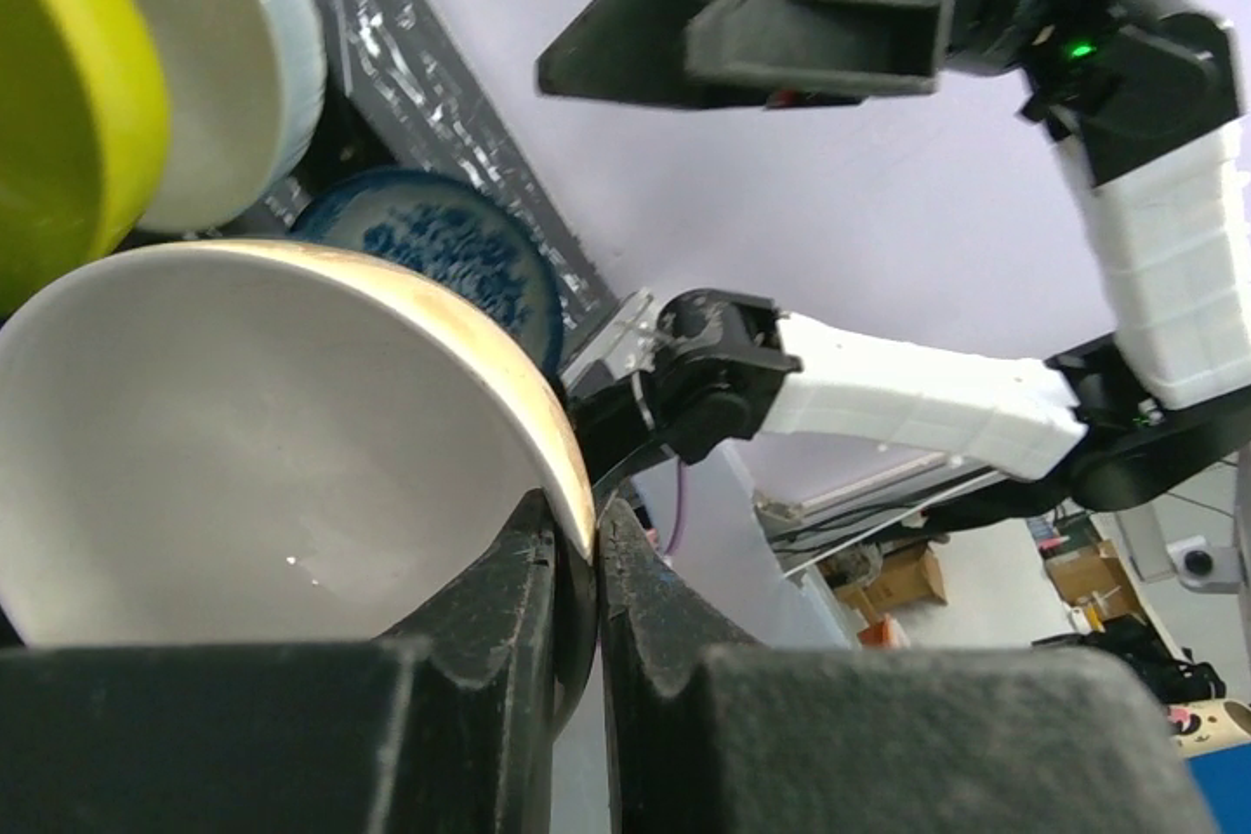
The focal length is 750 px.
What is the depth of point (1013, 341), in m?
0.681
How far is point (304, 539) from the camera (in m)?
0.172
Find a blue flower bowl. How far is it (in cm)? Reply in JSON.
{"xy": [407, 216], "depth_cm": 31.6}
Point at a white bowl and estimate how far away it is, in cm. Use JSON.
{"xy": [264, 433], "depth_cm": 16.1}
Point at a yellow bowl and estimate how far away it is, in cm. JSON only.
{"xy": [54, 61], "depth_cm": 15.9}
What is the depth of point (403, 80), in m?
0.527
